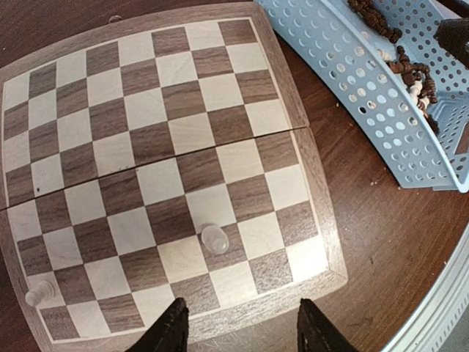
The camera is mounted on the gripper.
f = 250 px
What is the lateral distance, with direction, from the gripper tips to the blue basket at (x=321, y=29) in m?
Lining my fingers up with the blue basket at (x=321, y=29) takes a sideways move of 0.067 metres right.
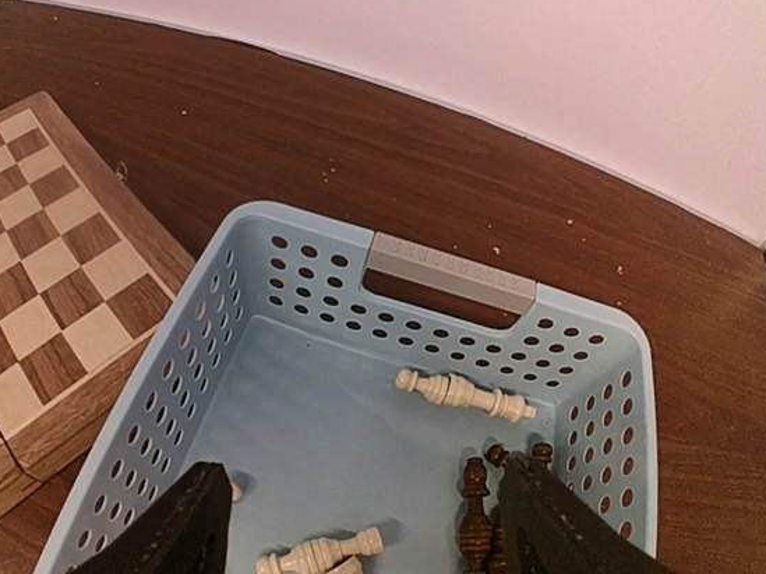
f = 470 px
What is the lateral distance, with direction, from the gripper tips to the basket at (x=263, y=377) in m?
Lining my fingers up with the basket at (x=263, y=377) takes a sideways move of 0.053 metres left.
